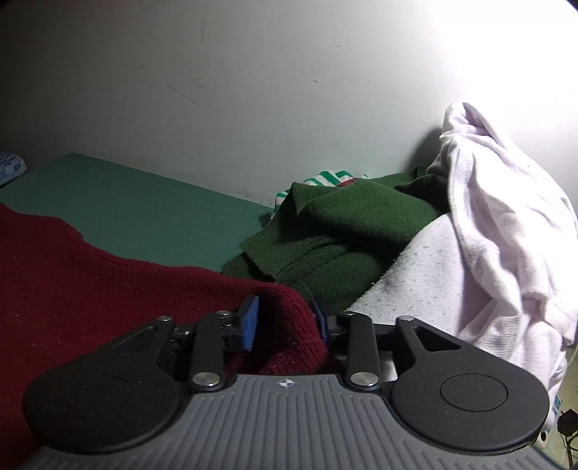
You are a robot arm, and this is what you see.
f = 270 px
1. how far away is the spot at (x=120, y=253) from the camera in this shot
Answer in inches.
It's roughly 8.8 inches from the lens.
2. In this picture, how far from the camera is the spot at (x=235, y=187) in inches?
15.0 inches, roughly.
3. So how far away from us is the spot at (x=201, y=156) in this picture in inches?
Maybe 14.4 inches.
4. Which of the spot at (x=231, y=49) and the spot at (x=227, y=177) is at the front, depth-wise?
The spot at (x=231, y=49) is closer.
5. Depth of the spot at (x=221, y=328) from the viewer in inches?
3.6 inches from the camera.
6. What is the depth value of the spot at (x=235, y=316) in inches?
About 3.9 inches.
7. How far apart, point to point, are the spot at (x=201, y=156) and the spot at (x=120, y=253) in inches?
Approximately 7.8 inches.
